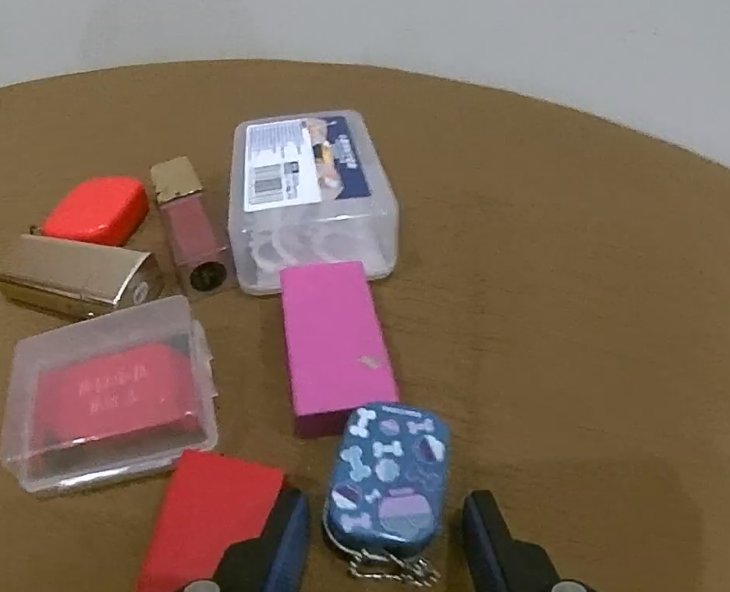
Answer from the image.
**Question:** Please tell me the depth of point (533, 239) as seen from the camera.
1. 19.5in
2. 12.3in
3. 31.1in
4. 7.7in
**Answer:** 4

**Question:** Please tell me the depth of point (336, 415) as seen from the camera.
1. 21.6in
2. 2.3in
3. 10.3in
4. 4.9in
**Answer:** 4

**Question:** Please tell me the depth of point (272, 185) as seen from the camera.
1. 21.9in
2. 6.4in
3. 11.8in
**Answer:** 2

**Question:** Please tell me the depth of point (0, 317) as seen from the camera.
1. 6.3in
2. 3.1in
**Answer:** 1

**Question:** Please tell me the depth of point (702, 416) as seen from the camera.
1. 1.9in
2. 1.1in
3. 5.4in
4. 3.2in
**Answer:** 3

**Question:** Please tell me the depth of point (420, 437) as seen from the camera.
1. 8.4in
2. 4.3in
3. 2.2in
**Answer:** 2

